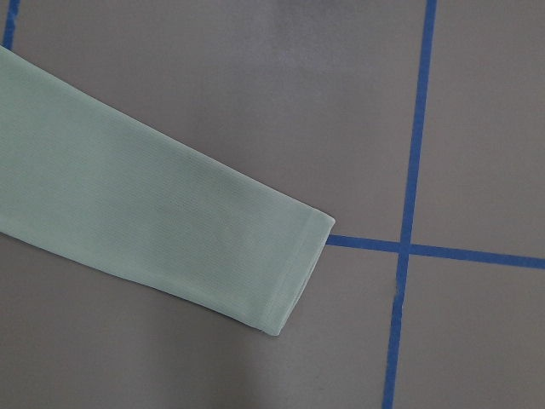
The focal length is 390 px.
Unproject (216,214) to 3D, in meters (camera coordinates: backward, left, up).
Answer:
(-0.372, 0.054, -0.010)

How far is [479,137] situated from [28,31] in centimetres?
44.6

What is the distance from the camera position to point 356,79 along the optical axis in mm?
379

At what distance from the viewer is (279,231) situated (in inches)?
14.63

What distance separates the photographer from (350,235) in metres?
0.373

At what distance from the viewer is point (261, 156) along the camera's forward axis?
1.230 ft

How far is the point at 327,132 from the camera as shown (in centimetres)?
37.6

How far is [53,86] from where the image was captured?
37.6cm

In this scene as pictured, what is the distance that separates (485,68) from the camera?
0.380 metres

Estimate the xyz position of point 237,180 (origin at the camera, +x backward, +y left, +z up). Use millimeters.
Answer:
(-374, 35, 22)

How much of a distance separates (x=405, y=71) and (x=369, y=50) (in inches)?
1.59

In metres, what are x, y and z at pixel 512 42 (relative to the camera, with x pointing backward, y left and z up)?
(-0.382, -0.232, 0.157)

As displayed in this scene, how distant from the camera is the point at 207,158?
1.228ft

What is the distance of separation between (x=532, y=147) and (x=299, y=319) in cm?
27.7

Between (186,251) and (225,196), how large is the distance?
6.4 cm

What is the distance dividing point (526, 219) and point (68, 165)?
1.438ft

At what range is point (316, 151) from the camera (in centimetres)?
37.5

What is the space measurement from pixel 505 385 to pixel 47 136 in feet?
1.617
